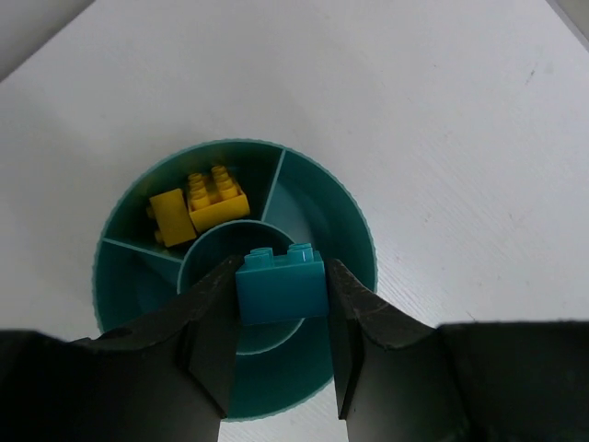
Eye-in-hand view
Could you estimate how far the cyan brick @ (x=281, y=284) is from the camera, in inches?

4.9 in

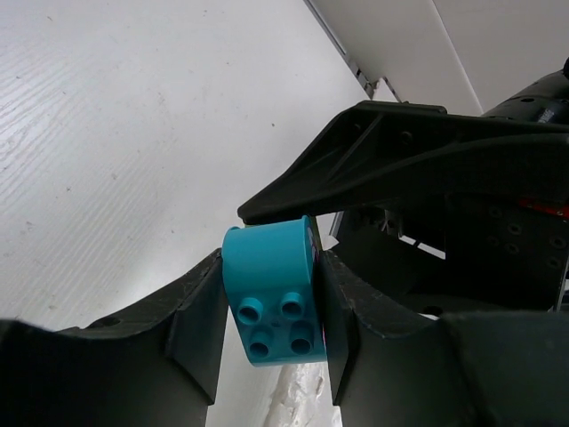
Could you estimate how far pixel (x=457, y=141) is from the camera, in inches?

5.4 in

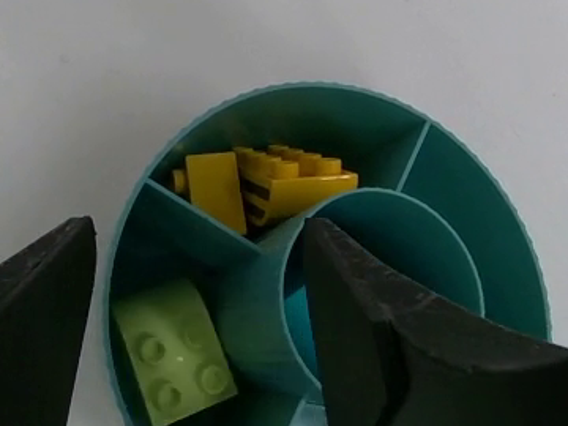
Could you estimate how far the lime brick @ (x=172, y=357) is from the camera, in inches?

8.2 in

